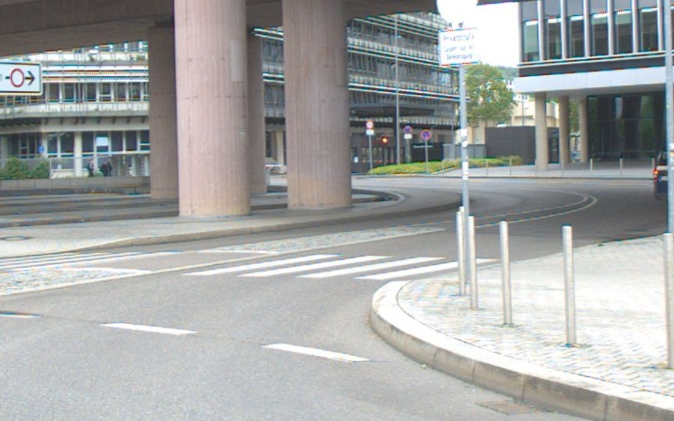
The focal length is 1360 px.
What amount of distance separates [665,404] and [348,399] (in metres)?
2.49

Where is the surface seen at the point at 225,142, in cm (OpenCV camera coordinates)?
(-310, -181, 3768)

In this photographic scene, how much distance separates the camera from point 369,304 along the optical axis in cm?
1630

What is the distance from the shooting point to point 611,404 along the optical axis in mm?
8582

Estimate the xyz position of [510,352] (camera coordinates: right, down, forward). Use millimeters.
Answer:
(1349, 1046, 10638)

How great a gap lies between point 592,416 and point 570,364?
1.14 m

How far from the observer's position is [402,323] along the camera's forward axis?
505 inches

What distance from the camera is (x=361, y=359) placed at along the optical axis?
11.9m

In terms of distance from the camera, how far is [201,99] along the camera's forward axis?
37.6m

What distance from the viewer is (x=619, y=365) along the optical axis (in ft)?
32.1

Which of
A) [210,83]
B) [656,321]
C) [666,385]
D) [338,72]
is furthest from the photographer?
[338,72]

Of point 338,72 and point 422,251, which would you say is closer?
point 422,251

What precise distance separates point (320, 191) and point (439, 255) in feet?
57.3

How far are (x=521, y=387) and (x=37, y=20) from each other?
57809mm

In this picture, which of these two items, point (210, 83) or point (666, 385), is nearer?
point (666, 385)

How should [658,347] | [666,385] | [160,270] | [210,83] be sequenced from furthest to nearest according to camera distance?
[210,83]
[160,270]
[658,347]
[666,385]

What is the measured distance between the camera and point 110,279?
69.6ft

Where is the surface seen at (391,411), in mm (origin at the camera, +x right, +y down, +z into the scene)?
(363, 1275, 9144)

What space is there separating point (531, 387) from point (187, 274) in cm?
1270

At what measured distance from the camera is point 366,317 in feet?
49.7

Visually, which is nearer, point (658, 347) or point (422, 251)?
point (658, 347)

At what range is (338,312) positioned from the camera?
51.5 feet

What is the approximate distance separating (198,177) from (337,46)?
6.70 metres
